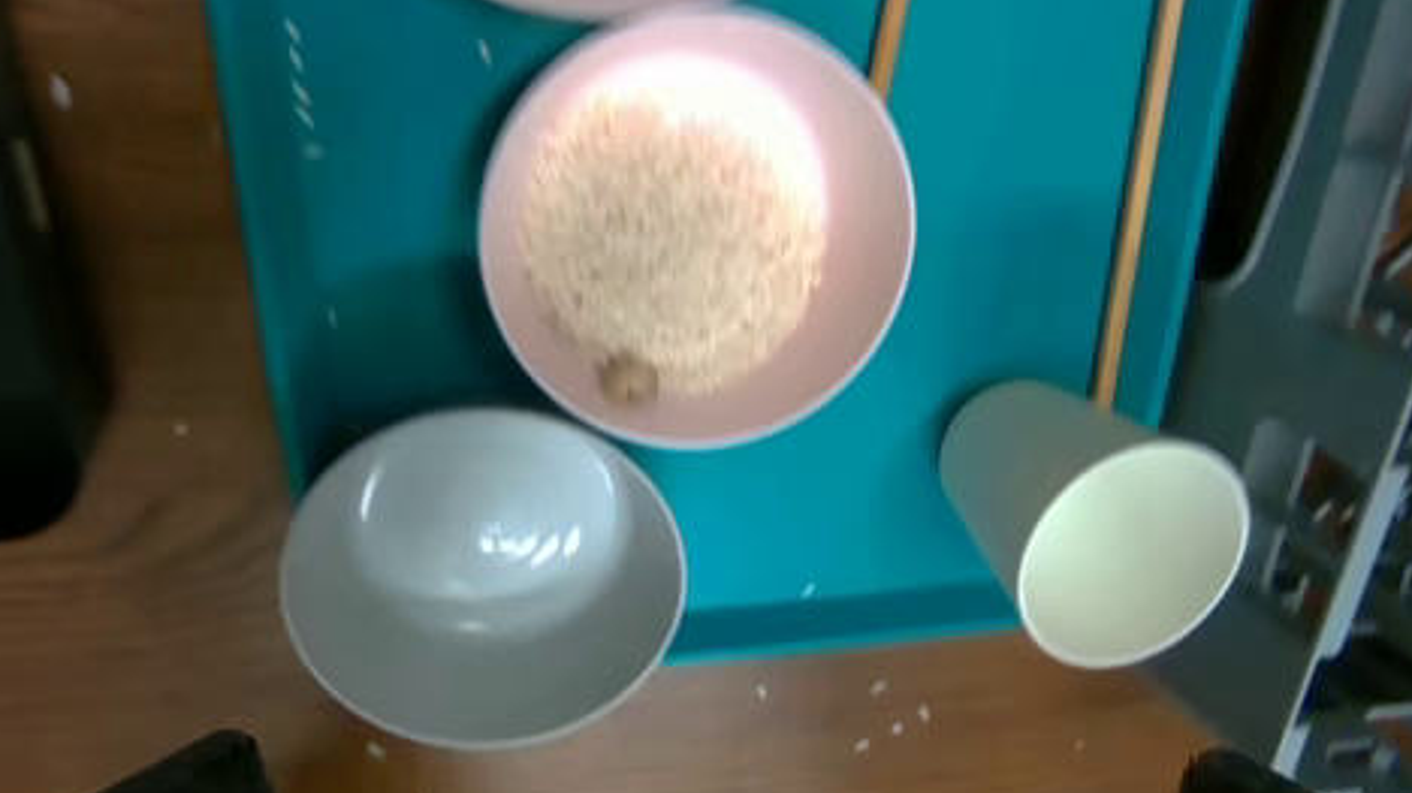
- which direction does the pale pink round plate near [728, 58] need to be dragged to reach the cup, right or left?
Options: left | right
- right
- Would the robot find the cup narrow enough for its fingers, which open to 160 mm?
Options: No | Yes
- Yes
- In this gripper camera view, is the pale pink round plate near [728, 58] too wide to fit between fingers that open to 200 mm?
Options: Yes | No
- No
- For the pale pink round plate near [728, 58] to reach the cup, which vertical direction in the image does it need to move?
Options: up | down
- down
